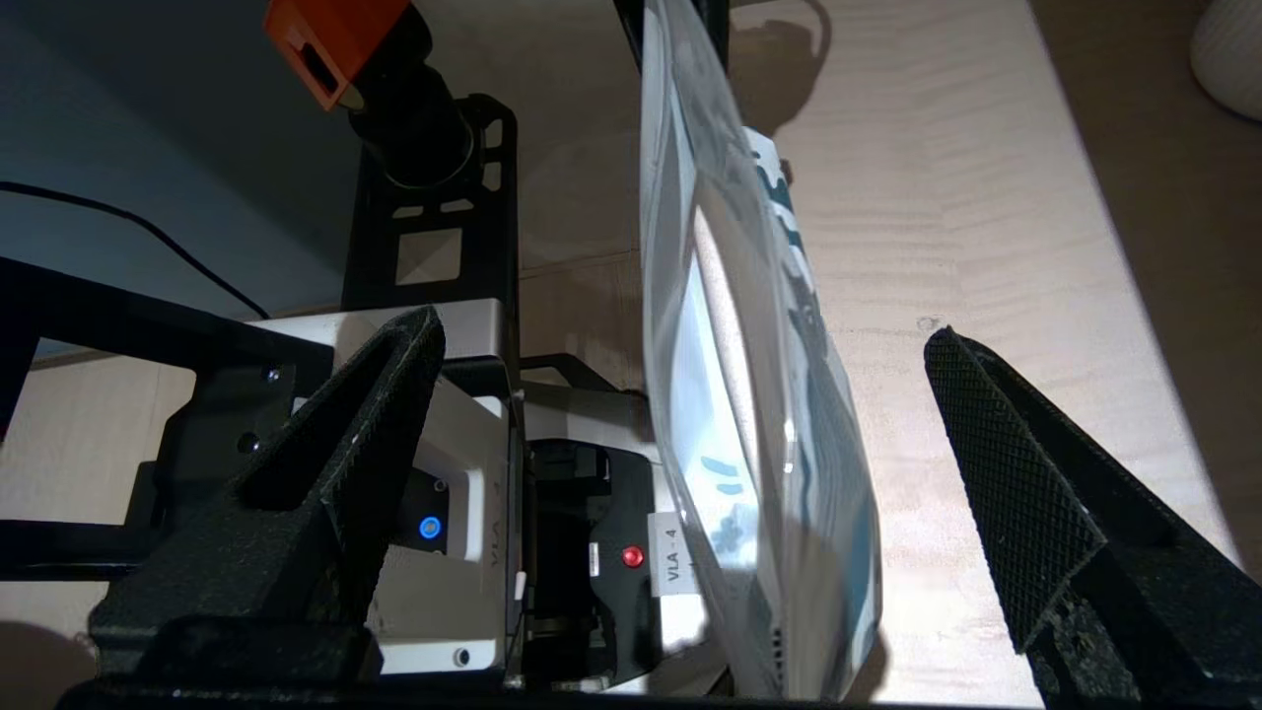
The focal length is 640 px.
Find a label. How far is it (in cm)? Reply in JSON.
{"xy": [672, 560], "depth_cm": 77.8}
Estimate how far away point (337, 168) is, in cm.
96.0
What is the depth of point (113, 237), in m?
1.008
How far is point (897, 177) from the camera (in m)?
0.349
